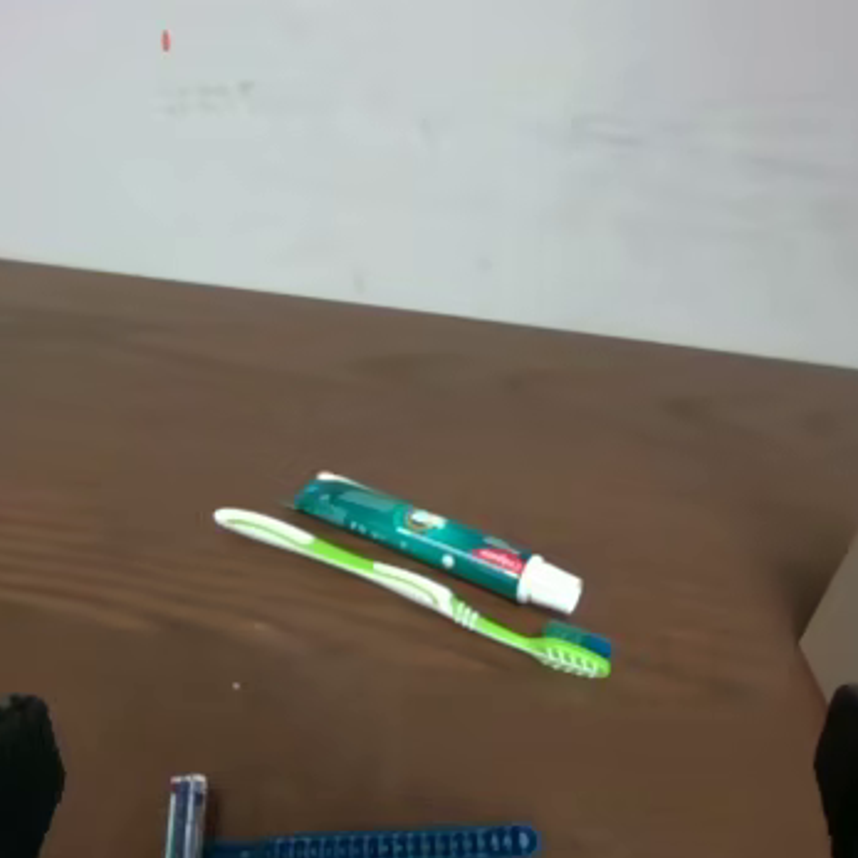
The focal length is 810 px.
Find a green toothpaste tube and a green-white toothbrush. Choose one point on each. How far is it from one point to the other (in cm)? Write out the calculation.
Green toothpaste tube: pixel (448, 545), depth ≈ 35.7 cm
Green-white toothbrush: pixel (569, 651), depth ≈ 32.3 cm
Offset across the image ≈ 6.1 cm
Depth offset = 35.7 − 32.3 = 3.4 cm
Distance = √(offset across the image² + depth offset²) = √(6.1² + 3.4²) = 7.0 cm
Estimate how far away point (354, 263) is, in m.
0.601
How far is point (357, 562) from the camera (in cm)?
35.4
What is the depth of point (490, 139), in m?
0.549
